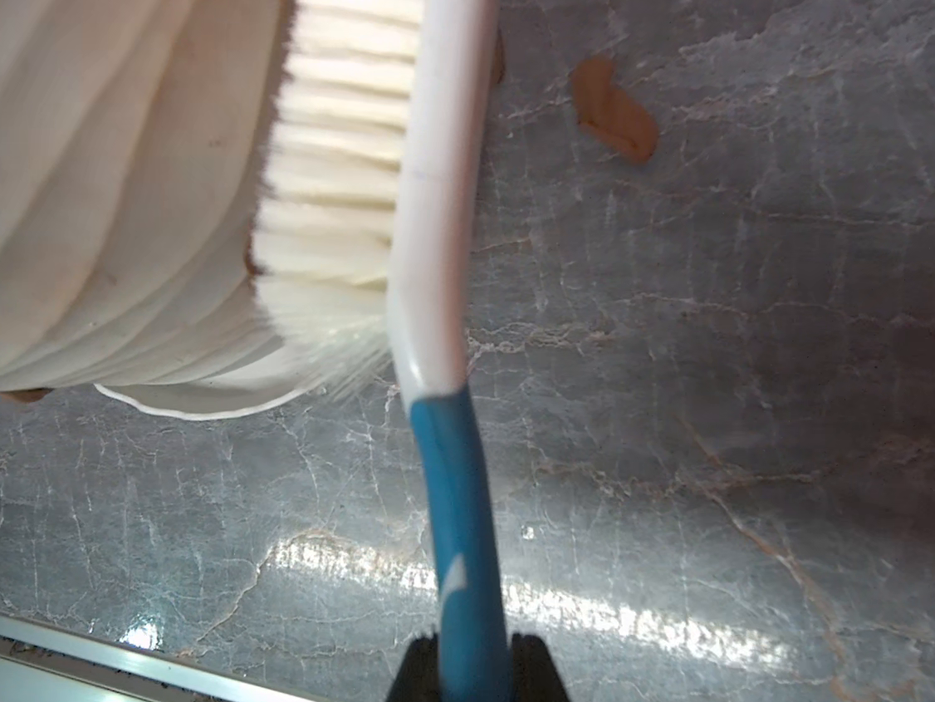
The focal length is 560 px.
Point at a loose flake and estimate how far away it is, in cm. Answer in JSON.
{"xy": [619, 113], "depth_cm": 21.4}
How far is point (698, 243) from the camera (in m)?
0.206
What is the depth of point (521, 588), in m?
0.213
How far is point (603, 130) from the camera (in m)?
0.214
